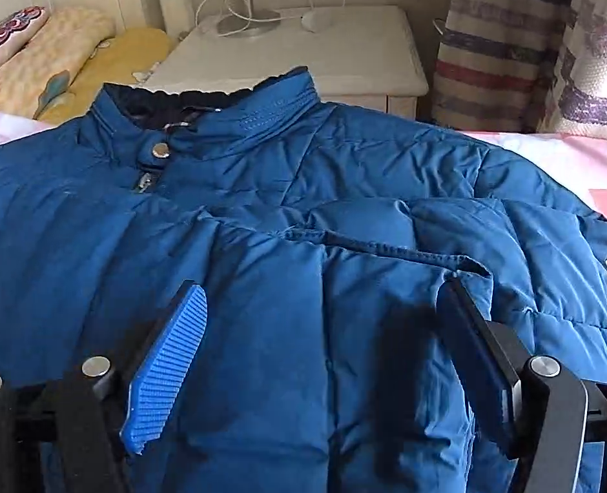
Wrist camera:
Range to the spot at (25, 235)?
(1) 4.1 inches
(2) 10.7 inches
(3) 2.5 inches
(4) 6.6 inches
(4)

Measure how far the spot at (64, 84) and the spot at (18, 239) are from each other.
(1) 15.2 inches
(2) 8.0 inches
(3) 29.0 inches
(3)

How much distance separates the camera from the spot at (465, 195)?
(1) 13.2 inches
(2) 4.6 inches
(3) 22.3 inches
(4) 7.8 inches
(4)

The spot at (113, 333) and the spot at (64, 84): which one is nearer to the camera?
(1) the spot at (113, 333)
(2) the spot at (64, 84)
(1)

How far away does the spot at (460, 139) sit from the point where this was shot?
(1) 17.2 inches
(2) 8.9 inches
(2)

